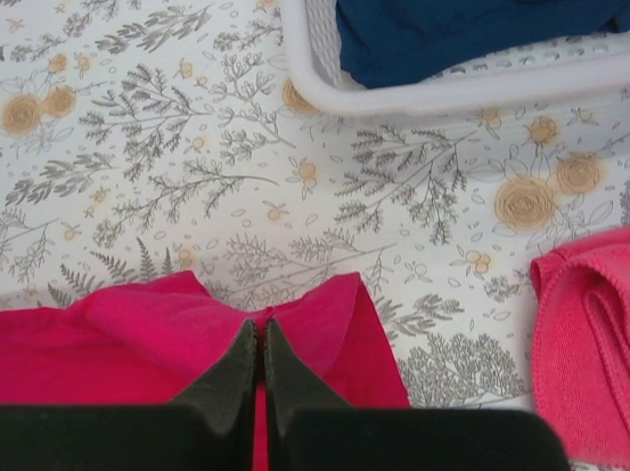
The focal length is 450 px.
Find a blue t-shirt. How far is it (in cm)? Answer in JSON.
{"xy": [400, 39], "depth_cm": 32.8}
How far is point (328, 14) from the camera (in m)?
0.304
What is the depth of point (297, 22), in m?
0.253
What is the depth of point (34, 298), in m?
0.378
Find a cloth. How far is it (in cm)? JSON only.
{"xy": [580, 361], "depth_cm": 27.5}
